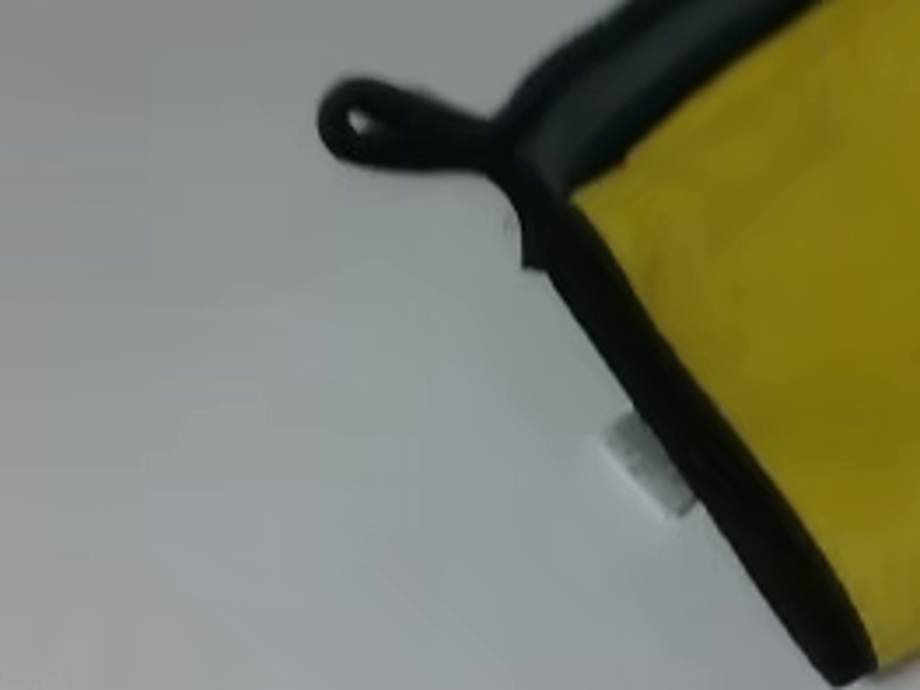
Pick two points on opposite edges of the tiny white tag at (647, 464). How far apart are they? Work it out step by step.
True size ≈ 2.6 cm
Edges: (613, 421), (687, 514)
Size in the image = √((687 − 613)² + (514 − 421)²) = 119 px
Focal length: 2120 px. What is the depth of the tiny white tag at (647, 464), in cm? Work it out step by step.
Depth = focal length × true size ÷ size in the image = 2120 × 2.6 ÷ 119 = 46.3 cm
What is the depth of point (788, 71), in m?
0.462
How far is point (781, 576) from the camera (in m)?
0.416
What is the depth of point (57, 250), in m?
0.490
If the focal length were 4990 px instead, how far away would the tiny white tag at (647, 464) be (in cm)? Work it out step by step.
Depth = focal length × true size ÷ size in the image = 4990 × 2.6 ÷ 119 = 109.0 cm
